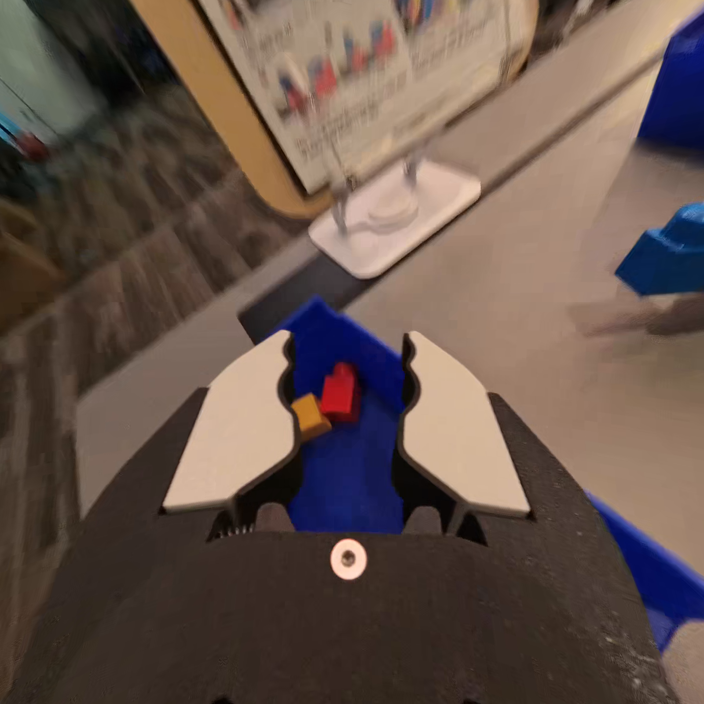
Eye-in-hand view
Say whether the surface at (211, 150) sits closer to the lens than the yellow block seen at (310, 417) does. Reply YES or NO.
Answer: NO
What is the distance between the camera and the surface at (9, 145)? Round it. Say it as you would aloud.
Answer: Three hundred sixty-four centimetres
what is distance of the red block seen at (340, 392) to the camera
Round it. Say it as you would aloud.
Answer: Twenty-nine centimetres
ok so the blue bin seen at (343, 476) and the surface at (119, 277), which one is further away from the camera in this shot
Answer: The surface at (119, 277)
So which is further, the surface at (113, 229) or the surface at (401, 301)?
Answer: The surface at (113, 229)
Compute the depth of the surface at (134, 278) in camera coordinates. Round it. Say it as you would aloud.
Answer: Two hundred three centimetres
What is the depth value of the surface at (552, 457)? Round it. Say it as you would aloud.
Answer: Seven centimetres
